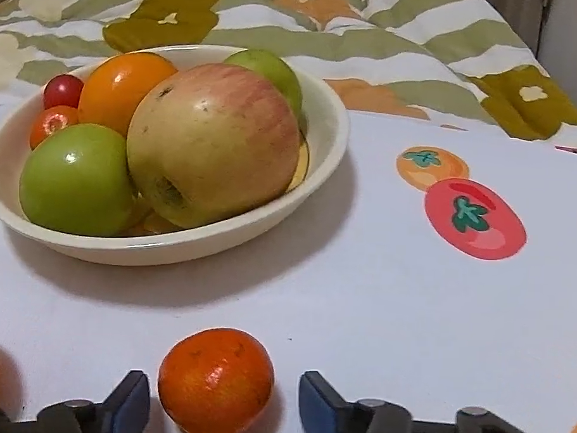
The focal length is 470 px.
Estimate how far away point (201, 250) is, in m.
0.188
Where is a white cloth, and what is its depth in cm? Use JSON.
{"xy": [404, 324], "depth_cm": 18.4}
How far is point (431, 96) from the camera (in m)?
0.600
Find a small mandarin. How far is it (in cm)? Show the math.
Position in the image: (215, 384)
Endpoints: (174, 422), (258, 341)
Size in pixels = √((258 - 174)² + (422 - 341)²) = 117 px
Actual size ≈ 3.8 cm
Depth = focal length · actual size / size in pixels = 470 · 3.8 / 117 = 15.3 cm
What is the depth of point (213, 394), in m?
0.139
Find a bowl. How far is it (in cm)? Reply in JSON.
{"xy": [331, 134], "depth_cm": 22.8}
